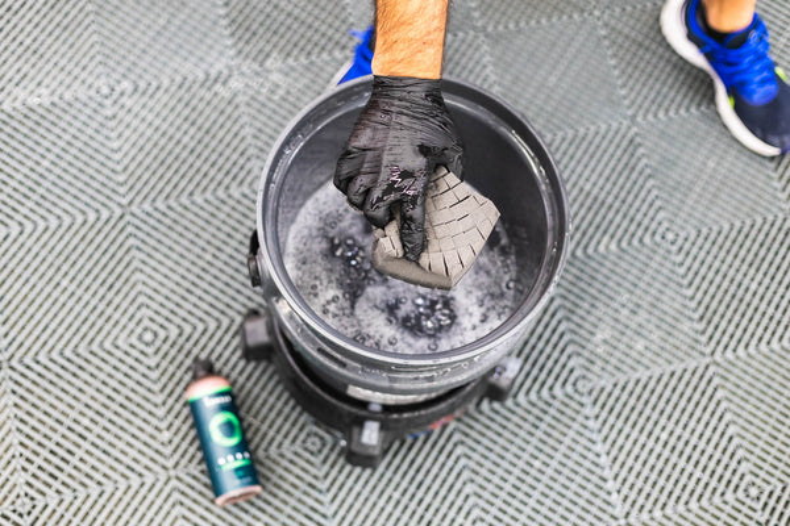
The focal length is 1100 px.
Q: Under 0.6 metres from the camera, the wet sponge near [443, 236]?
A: no
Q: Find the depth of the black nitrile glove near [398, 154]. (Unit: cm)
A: roughly 101.8 centimetres
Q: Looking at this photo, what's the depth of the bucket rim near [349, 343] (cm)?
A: roughly 101.7 centimetres
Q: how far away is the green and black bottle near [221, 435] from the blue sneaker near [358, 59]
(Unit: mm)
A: roughly 490 millimetres
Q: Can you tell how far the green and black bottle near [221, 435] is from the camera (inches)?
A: roughly 50.8 inches
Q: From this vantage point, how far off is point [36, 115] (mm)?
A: roughly 1445 millimetres
